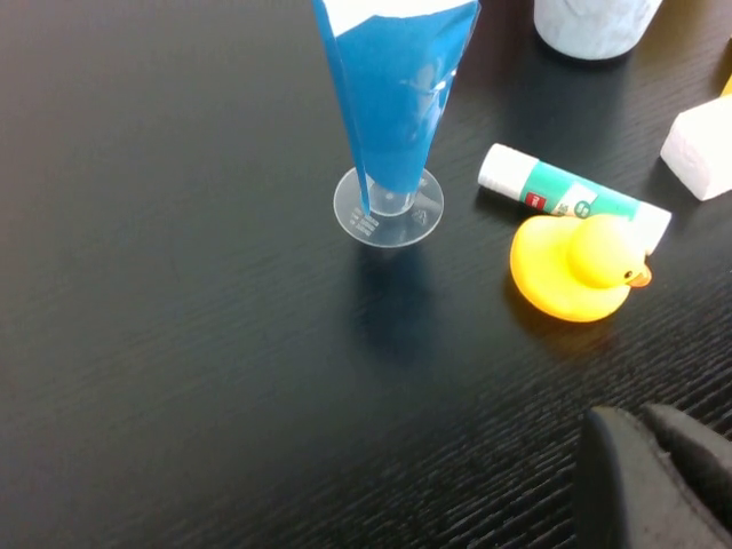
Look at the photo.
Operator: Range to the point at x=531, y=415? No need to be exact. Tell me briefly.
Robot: 0.27 meters from the camera.
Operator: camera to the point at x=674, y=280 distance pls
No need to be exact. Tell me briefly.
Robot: 0.30 meters, roughly.
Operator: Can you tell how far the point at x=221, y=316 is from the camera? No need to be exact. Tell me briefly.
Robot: About 0.30 meters from the camera.
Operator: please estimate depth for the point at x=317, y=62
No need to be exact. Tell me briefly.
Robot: Somewhere near 0.38 meters.
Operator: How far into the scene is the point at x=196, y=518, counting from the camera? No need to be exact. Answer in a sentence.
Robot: I'd say 0.25 meters.
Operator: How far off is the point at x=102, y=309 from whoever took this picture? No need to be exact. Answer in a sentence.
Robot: The point at x=102, y=309 sits about 0.30 meters away.
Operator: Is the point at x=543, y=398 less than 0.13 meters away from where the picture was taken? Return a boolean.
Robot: false
